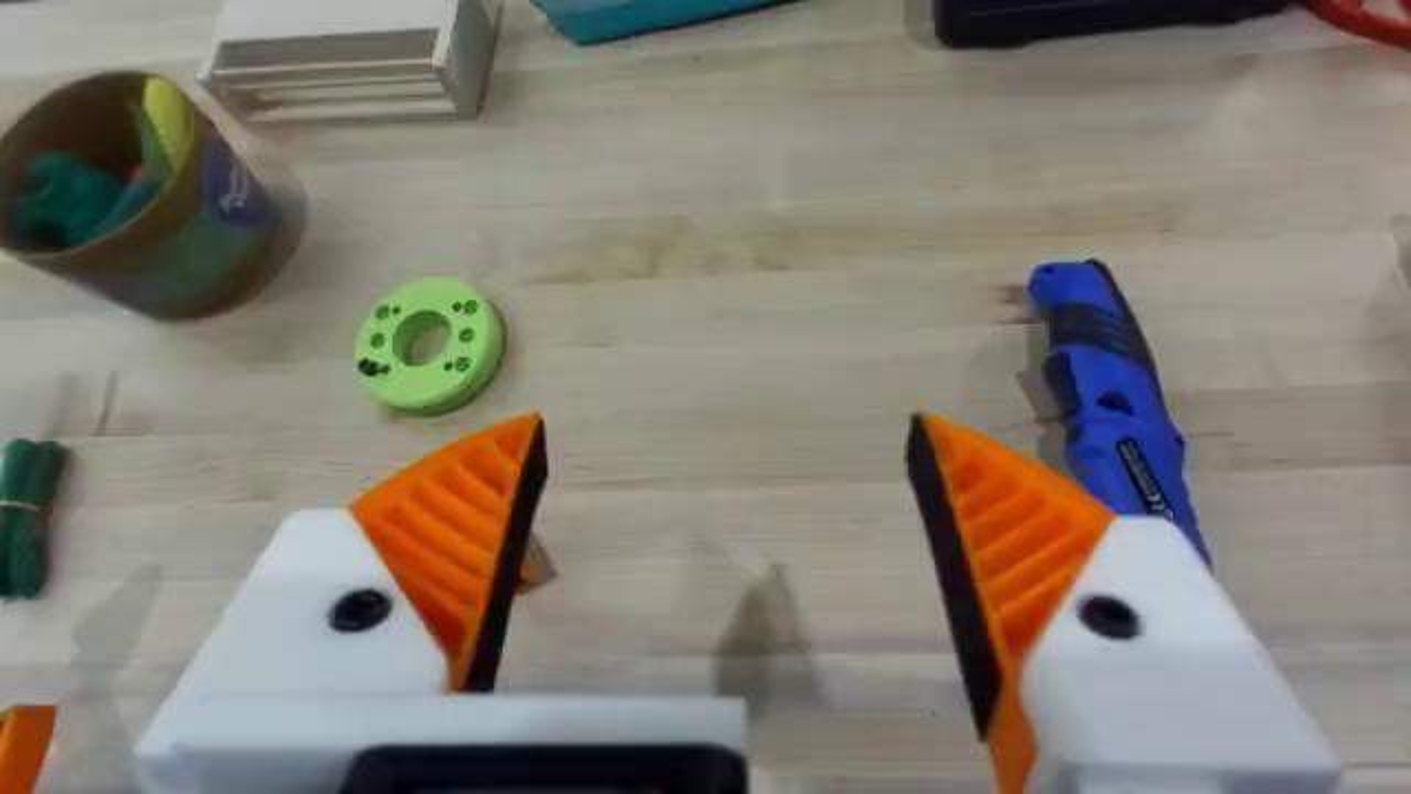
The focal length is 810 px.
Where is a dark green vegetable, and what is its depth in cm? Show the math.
Location: (27, 519)
Opposite edges: (34, 442), (34, 598)
Apparent size = 598 - 442 = 156 px
Physical size ≈ 9.6 cm
Distance = focal length · physical size / apparent size = 810 · 9.6 / 156 = 49.8 cm
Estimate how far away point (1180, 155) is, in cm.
49.3
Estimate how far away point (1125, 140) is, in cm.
50.3
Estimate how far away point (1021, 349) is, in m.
0.46
